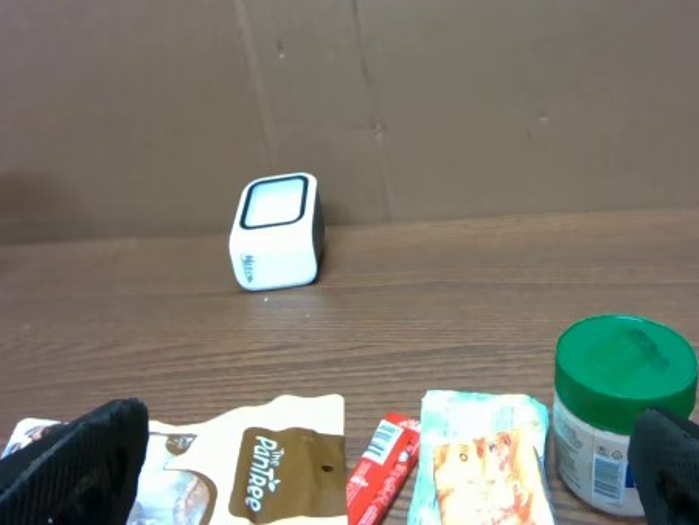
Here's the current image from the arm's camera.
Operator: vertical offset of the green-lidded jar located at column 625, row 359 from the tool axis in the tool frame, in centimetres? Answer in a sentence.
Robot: The up/down move of the end effector in its own frame that lines it up with the green-lidded jar located at column 625, row 359 is 8.4 centimetres down.
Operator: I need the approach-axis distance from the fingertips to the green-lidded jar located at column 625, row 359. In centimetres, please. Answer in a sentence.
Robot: Measured along the approach axis, the fingertips are short of the green-lidded jar located at column 625, row 359 by 13.1 centimetres.
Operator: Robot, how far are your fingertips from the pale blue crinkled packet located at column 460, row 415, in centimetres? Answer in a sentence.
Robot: The straight-line distance between the gripper tips and the pale blue crinkled packet located at column 460, row 415 is 22.8 centimetres.
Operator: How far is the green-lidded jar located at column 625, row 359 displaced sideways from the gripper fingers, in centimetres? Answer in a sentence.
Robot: The left-right offset of the green-lidded jar located at column 625, row 359 with respect to the end effector is 11.4 centimetres to the right.
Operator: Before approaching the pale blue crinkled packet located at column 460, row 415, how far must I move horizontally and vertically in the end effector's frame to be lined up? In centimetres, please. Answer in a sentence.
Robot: In the tool frame, pointing the fingers straight at the pale blue crinkled packet located at column 460, row 415 calls for a shift of 4.1 centimetres to the right and 15.2 centimetres down.
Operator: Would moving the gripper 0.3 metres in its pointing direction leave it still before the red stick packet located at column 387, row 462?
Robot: No
